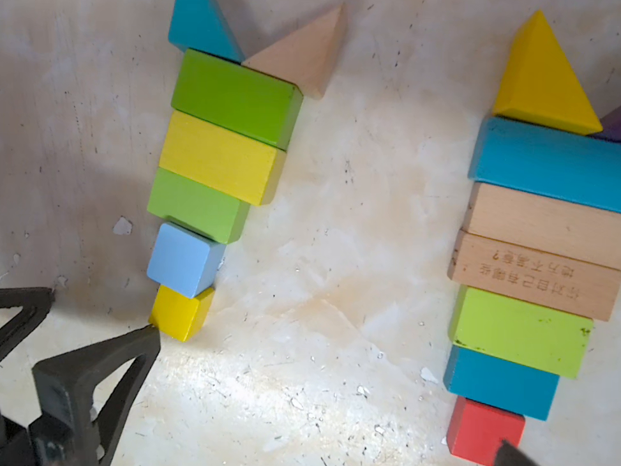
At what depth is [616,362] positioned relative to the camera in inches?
9.26

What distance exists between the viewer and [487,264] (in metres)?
0.224

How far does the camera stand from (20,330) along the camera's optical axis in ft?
0.832

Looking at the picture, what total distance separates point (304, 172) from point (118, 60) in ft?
0.425

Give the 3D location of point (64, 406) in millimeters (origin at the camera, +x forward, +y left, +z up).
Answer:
(165, 99, -64)

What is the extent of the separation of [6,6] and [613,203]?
35.8 cm

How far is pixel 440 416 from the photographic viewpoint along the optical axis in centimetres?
24.8

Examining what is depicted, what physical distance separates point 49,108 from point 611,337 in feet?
1.130

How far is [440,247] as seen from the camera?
9.48 inches

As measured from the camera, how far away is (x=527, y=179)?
0.218 metres

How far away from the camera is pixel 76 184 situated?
26.2 cm

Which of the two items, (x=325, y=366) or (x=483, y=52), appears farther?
(x=325, y=366)

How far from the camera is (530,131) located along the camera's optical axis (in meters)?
0.216

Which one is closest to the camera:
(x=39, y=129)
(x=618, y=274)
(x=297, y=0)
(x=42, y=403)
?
(x=42, y=403)

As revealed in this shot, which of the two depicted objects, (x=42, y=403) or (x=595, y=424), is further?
(x=595, y=424)

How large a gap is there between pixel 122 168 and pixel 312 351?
155 mm

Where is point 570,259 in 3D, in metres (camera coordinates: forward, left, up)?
(0.220, -0.127, -0.012)

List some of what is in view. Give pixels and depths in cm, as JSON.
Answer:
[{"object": "small yellow cube", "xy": [179, 313], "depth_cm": 23.5}]
